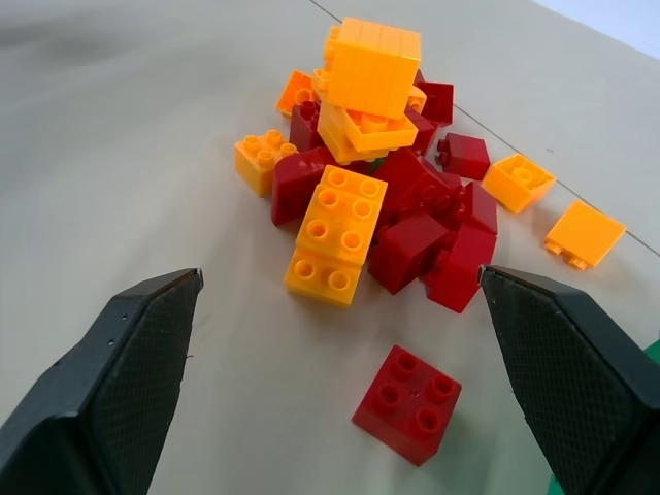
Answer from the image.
Q: is point (392, 166) further away than 0.48 meters from cam
Return a boolean.
A: false
Q: How much farther off is point (576, 238) than point (237, 332) in meters?
A: Roughly 0.044 meters.
Q: Compute the depth of point (400, 401) in camera coordinates. Use meters.
A: Approximately 0.136 meters.
Q: Find the depth of point (343, 401). Use meters.
A: Roughly 0.161 meters from the viewpoint.
Q: Which of point (562, 423) and point (393, 216) is the camera farther from?
A: Point (393, 216) is further away.
